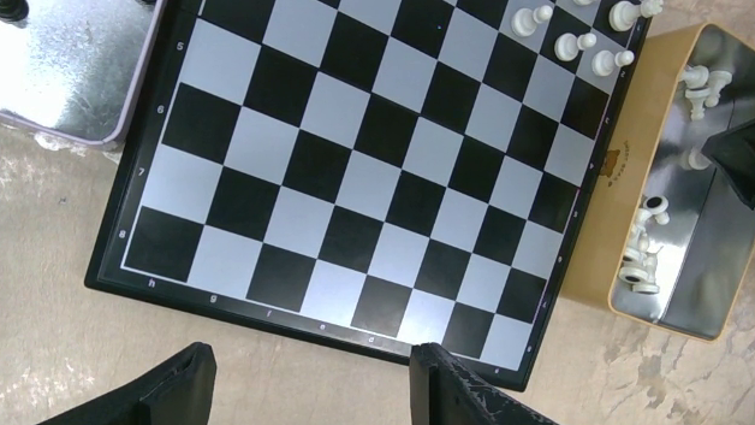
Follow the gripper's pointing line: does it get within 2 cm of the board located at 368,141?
nope
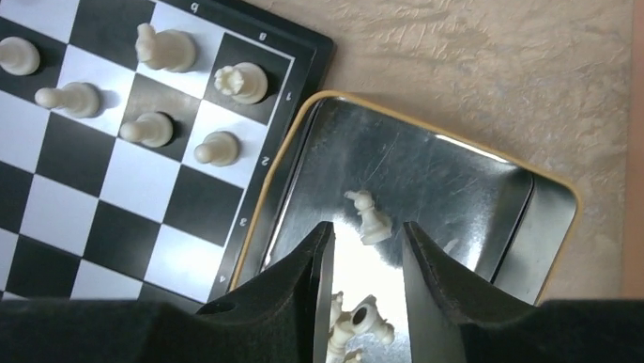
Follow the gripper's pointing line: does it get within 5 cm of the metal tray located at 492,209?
nope
